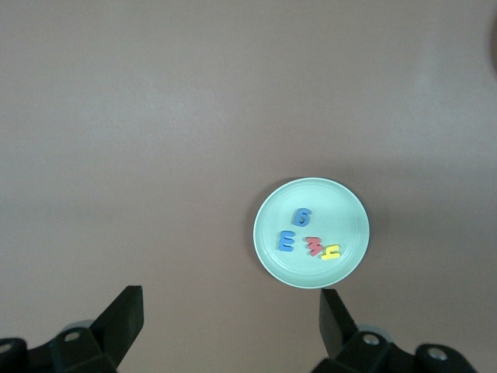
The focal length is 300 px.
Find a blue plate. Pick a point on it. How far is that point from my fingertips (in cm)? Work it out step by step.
Where the fingertips would meet: pixel (232, 303), depth ≈ 16.4 cm
Blue plate: pixel (311, 227), depth ≈ 54.1 cm
Ahead = object depth − fingertip depth = 54.1 − 16.4 = 37.7 cm
Right of the fingertips ≈ 11.9 cm
Down from the fingertips ≈ 0.5 cm
Straight-line distance = √(ahead² + right² + down²) = √(37.7² + 11.9² + 0.5²) = 39.5 cm
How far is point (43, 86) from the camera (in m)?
0.52
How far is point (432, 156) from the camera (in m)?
0.52
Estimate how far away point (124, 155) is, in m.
0.53
